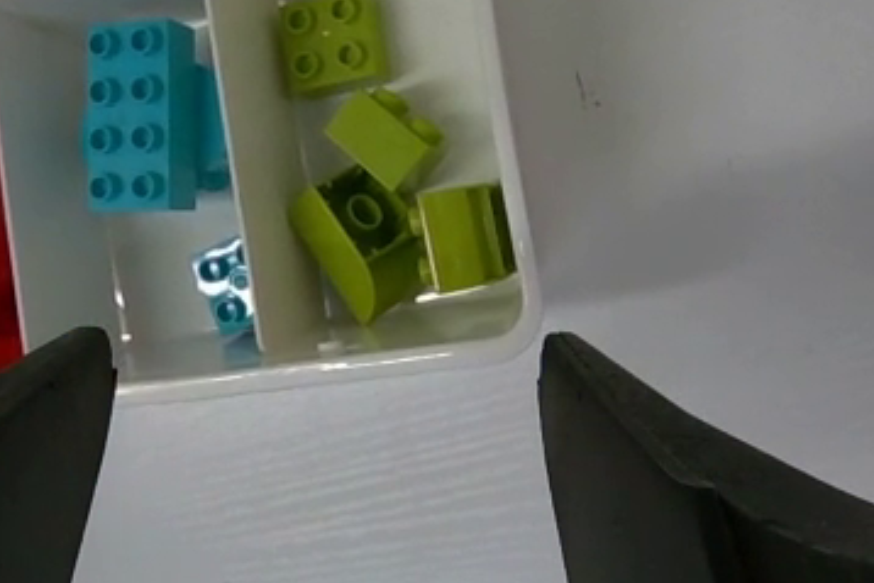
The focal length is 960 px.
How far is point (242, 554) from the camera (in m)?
0.37
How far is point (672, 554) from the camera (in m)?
0.09
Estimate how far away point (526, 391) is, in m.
0.34
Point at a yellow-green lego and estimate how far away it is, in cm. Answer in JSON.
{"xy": [328, 35], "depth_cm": 33.1}
